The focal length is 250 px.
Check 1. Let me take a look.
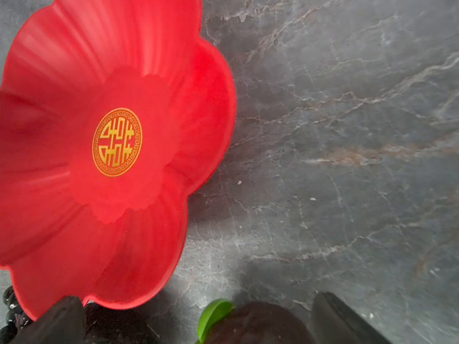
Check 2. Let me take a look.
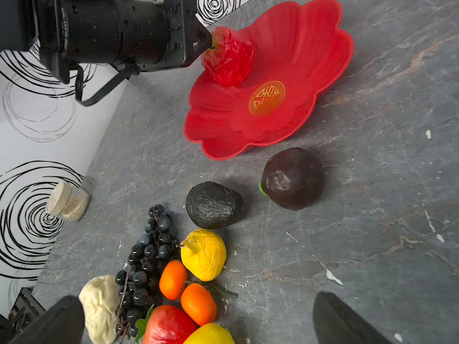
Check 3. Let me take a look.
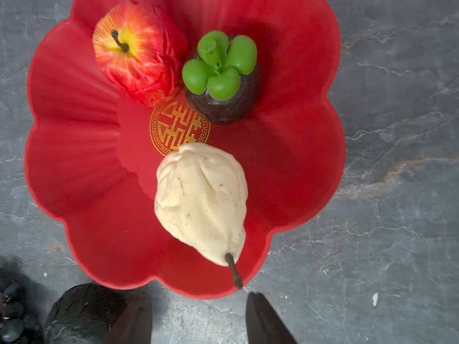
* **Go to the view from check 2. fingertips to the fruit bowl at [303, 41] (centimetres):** right: 16.0, up: 7.5, forward: 33.5
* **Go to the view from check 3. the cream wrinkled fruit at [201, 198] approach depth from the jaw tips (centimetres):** 6.1
